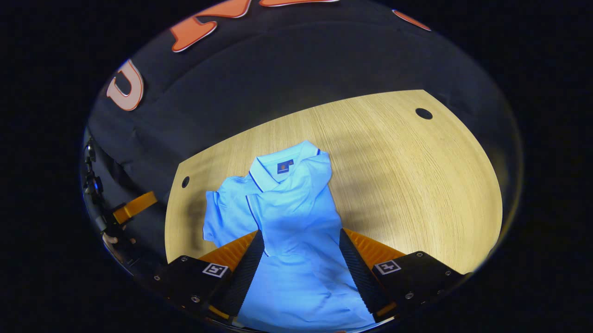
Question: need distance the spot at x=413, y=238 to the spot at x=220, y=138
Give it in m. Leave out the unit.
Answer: 0.634

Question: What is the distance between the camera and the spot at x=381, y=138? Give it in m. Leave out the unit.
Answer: 0.292

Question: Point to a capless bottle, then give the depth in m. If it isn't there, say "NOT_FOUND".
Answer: NOT_FOUND

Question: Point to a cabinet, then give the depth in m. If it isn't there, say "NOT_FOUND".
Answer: NOT_FOUND

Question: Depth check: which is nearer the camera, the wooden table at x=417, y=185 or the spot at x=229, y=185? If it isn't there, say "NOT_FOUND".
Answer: wooden table at x=417, y=185

